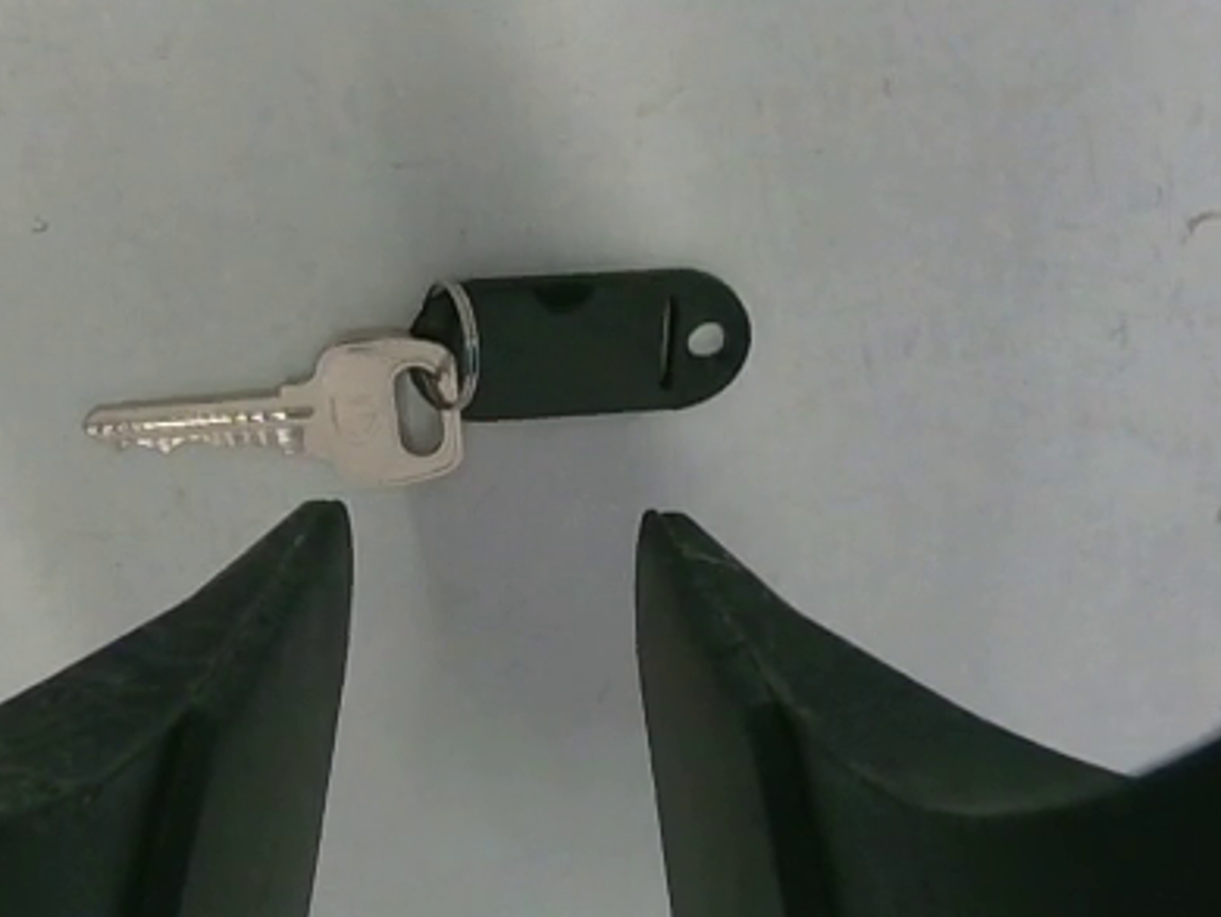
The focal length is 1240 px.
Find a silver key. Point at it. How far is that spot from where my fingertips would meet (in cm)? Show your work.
Where the fingertips would meet: at (491, 536), depth ≈ 14.9 cm
Silver key: at (339, 417), depth ≈ 17.7 cm
Forward = object depth - fingertip depth = 17.7 - 14.9 = 2.8 cm
Right of the fingertips ≈ -2.2 cm
Down from the fingertips ≈ -1.3 cm
Distance = sqrt(forward^2 + right^2 + down^2) = sqrt(2.8^2 + (-2.2)^2 + (-1.3)^2) = 3.8 cm
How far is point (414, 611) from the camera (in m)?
0.195
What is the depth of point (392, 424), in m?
0.177
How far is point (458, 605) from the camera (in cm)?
19.5
